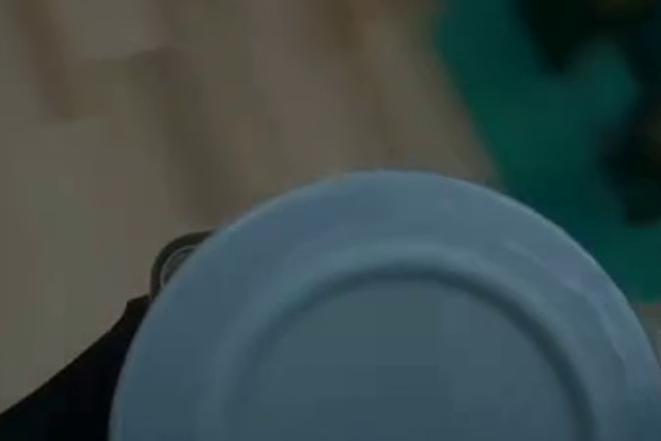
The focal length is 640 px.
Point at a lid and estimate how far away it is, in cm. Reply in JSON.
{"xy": [392, 404], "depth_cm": 5.8}
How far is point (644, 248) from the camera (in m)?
0.274
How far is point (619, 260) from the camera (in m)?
0.278
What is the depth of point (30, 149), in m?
0.289
